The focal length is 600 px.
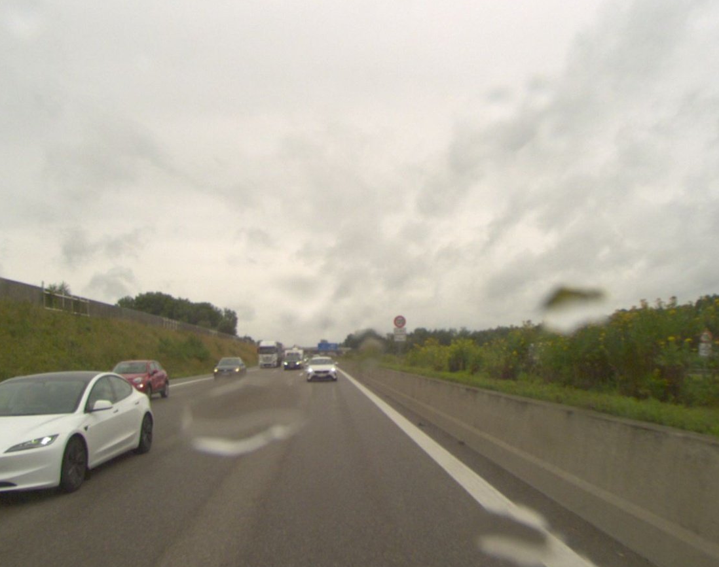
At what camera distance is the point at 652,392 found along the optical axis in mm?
7408

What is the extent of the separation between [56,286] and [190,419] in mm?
51514

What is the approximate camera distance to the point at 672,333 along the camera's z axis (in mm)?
7623

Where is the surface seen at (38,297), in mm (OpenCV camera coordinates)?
(-28524, 1343, 51268)

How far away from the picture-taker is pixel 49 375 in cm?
3453

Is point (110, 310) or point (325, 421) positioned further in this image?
point (110, 310)

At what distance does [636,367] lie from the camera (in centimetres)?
835

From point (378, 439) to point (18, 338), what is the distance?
3476 centimetres

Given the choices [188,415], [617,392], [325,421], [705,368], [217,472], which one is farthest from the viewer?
[188,415]

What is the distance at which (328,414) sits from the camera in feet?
52.6

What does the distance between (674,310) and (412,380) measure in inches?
373

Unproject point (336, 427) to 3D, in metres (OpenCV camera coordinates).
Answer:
(-0.55, 3.29, 13.22)

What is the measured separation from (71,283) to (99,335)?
34.1 feet

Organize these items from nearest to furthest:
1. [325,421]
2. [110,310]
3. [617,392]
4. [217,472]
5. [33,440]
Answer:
[33,440]
[217,472]
[617,392]
[325,421]
[110,310]

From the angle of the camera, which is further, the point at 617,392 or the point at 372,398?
the point at 372,398

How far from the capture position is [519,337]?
1395 centimetres

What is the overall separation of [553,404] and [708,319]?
2.09 metres

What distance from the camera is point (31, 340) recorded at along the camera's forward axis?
127 feet

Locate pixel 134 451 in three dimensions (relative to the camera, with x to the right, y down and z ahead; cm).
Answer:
(-359, 267, 899)

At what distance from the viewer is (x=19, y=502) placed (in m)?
6.00

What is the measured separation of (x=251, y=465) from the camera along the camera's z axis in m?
8.82

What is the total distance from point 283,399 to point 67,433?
50.8ft

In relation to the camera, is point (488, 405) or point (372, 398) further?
point (372, 398)
